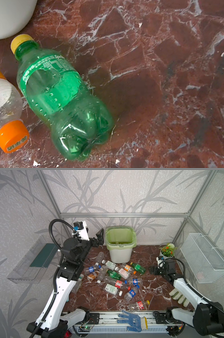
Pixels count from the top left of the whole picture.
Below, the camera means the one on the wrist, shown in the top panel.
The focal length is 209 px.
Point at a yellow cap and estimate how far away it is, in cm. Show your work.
Position in the image: (21, 44)
Edges: (10, 47), (28, 35)
Size in pixels = √((28 - 10)² + (47 - 35)²) = 22 px
Actual size ≈ 2.6 cm
Distance from the camera = focal length · actual size / size in pixels = 209 · 2.6 / 22 = 24.7 cm
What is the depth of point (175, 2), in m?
0.270
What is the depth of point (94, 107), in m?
0.201
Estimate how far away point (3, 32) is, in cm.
28.5
